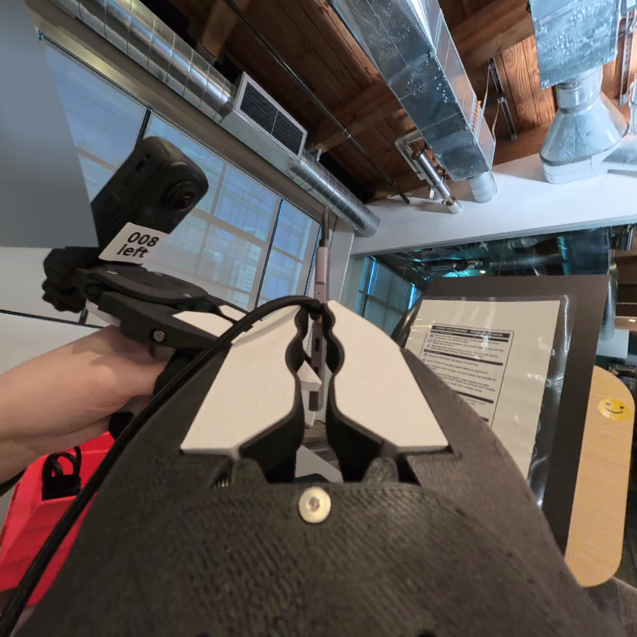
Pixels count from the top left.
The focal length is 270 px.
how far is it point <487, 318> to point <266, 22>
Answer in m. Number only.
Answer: 3.04
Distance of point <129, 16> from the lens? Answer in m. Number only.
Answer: 1.71
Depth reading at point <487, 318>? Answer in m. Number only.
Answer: 0.43
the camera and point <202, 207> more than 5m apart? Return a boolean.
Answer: false
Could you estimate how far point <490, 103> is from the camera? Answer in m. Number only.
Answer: 2.35
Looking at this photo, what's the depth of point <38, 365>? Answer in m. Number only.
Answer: 0.15
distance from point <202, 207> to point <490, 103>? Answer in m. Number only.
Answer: 2.89
